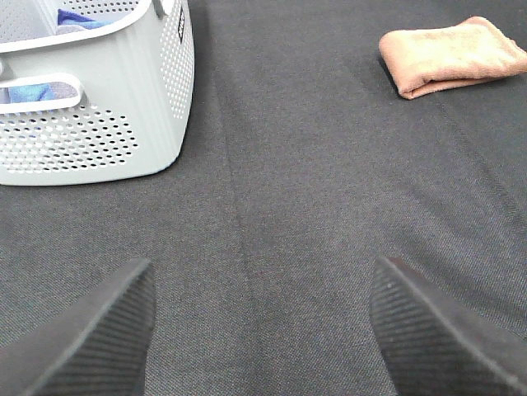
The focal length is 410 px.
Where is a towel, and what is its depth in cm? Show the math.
Location: (429, 61)
Edges: (388, 68), (511, 40)
Apparent span = sqrt((511 - 388)^2 + (68 - 40)^2) = 126 px
Physical span: about 16.6 cm
Distance = focal length * physical span / apparent span = 410 * 16.6 / 126 = 54.0 cm
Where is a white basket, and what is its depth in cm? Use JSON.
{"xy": [128, 68], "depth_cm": 35.0}
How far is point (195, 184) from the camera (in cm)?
45.6
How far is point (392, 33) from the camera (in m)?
0.566
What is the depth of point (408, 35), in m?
0.556
